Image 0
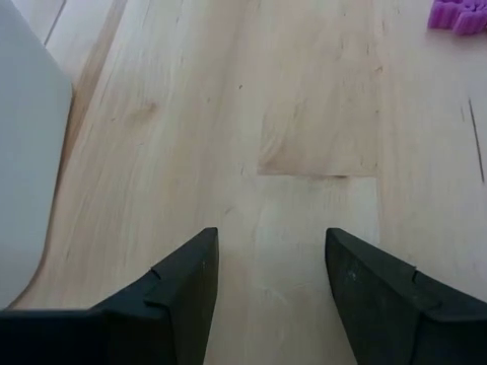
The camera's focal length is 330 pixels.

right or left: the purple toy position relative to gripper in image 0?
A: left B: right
B

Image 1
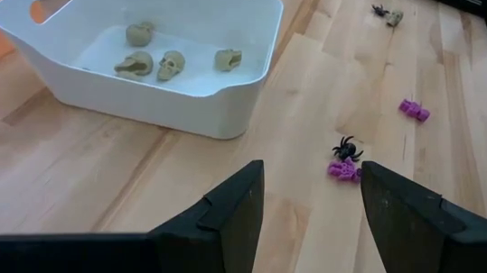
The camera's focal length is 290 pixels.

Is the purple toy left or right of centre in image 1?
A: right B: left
A

